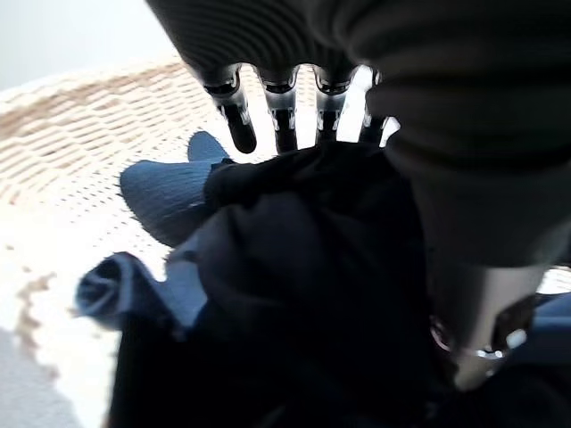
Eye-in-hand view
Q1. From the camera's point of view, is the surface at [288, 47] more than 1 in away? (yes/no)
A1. yes

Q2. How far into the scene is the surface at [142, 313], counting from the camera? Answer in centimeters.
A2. 9 cm

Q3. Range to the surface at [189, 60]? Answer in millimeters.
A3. 86 mm

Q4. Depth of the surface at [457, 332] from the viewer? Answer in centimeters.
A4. 8 cm

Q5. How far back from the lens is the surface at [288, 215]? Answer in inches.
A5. 4 in

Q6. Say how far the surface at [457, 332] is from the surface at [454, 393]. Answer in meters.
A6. 0.03 m

